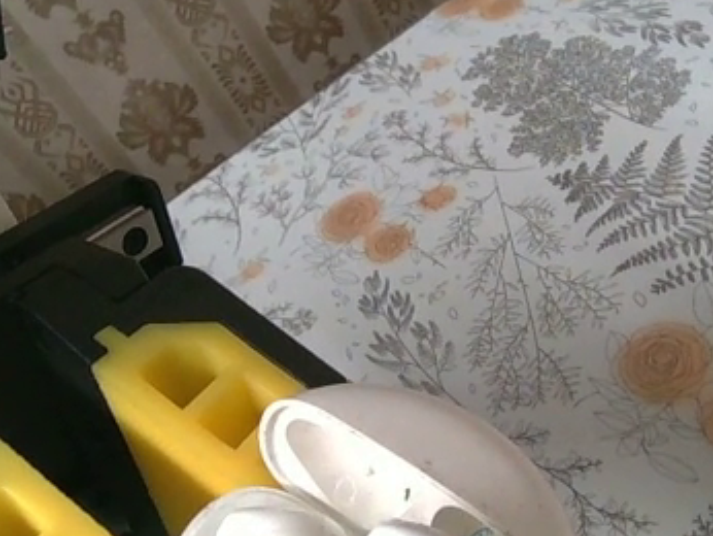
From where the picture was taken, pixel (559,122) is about 0.46 m away.
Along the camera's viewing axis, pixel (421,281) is 0.42 m out.
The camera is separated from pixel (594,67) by 0.48 m.
